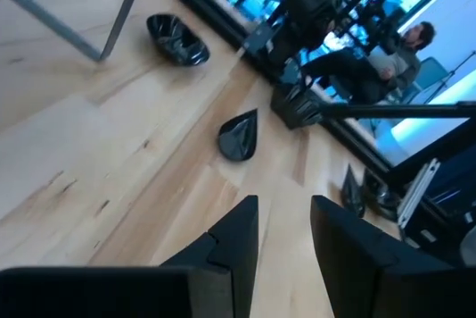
How far do I need to slide sideways to line up with the squarish plate seen at (x=178, y=40)? In m, please. Tell me briefly. Answer: Approximately 0.117 m to the left.
Tell me how far the end effector's fingertips are from the teardrop plate seen at (x=239, y=138). In m, please. Tell me briefly. Answer: 0.238 m from the fingertips.
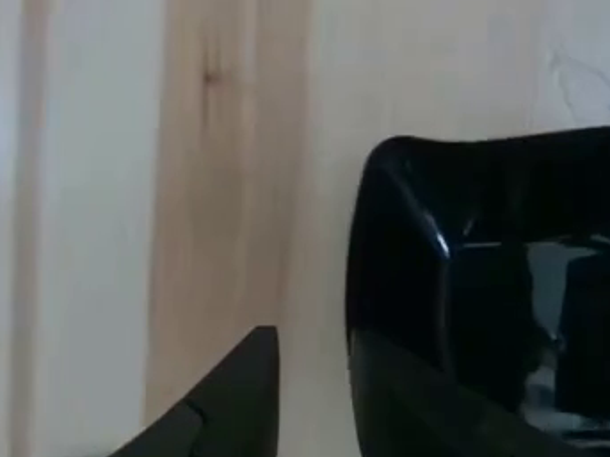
How far do I need to slide sideways to line up with the squarish mini plate seen at (x=562, y=294)? In m, please. Tell me briefly. Answer: Approximately 0.053 m to the right.
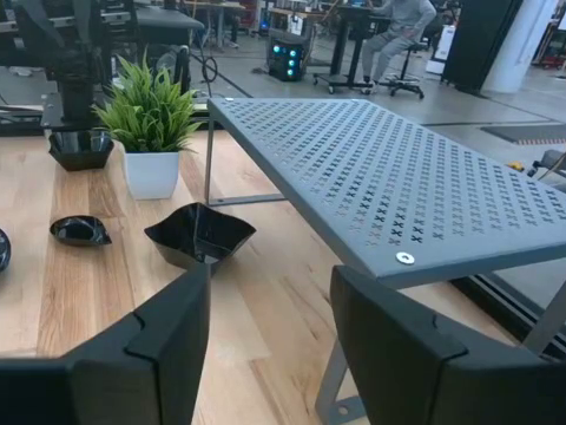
How far do I need to slide sideways to line up with the small teardrop plate seen at (x=79, y=230)? In m, please. Tell me briefly. Answer: Approximately 0.177 m to the left.
